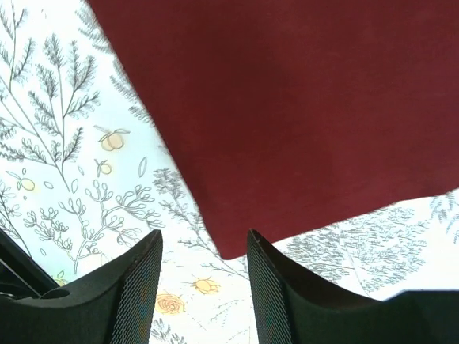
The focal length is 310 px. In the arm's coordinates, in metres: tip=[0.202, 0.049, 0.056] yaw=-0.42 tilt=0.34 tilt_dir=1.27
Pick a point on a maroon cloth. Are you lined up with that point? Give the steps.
Maroon cloth: pixel (305, 114)
Spot straight below the gripper: (207, 185)
Gap right in the picture ~ 0.051 m
Gap up in the picture ~ 0.045 m
Picture right, in the arm's axes = (cos(yaw), sin(yaw)) = (cos(-0.42), sin(-0.42)) = (0.913, -0.408)
Picture up, in the arm's axes = (-sin(yaw), cos(yaw)) = (0.408, 0.913)
Move = gap right * picture right + gap up * picture up = 0.051 * (0.913, -0.408) + 0.045 * (0.408, 0.913) = (0.065, 0.020) m
New position = tip + move = (0.202, 0.049) + (0.065, 0.020) = (0.267, 0.069) m
Distance to move = sqrt(0.065**2 + 0.020**2) = 0.068 m
Lined up (within 0.02 m)? 0.068 >= 0.02, so no
